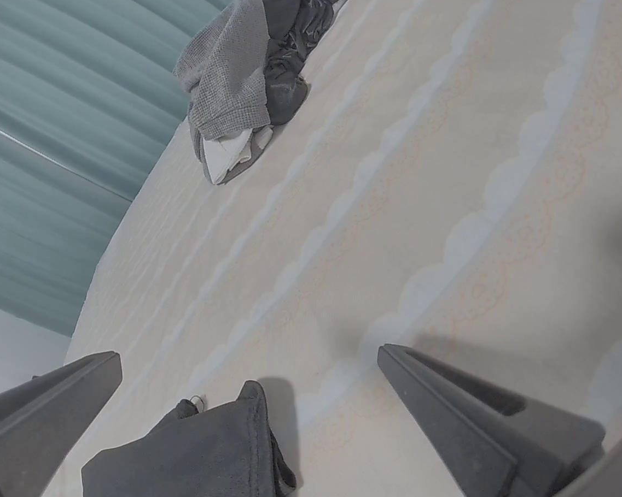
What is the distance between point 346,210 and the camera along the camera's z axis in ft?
0.57

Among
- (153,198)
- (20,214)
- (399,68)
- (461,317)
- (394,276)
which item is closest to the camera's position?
(461,317)

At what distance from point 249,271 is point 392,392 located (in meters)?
0.14

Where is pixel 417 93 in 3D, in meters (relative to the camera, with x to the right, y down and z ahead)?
(0.072, -0.096, 0.166)

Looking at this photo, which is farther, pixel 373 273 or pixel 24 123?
pixel 24 123

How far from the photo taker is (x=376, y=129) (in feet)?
0.59

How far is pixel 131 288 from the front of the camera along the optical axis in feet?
1.60

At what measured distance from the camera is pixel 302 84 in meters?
0.28

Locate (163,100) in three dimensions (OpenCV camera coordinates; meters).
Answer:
(-0.755, -0.786, 1.235)

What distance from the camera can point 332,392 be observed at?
0.13m

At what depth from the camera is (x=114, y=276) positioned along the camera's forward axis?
70.2 centimetres

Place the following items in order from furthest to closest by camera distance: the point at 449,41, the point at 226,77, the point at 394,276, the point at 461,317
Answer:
the point at 226,77 > the point at 449,41 > the point at 394,276 > the point at 461,317

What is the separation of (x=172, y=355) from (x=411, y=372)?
25.2 centimetres

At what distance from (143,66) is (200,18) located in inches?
15.38

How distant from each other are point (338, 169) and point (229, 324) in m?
0.14

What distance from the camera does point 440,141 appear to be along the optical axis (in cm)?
14.3

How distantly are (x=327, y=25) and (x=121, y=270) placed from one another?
74.6 cm

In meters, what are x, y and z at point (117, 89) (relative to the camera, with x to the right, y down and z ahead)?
(-0.972, -0.820, 1.097)

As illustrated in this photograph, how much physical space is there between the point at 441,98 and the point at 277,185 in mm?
148

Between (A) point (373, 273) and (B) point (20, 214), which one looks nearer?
(A) point (373, 273)

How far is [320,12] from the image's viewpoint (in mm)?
300

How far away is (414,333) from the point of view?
0.12m

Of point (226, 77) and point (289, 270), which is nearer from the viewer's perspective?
point (289, 270)
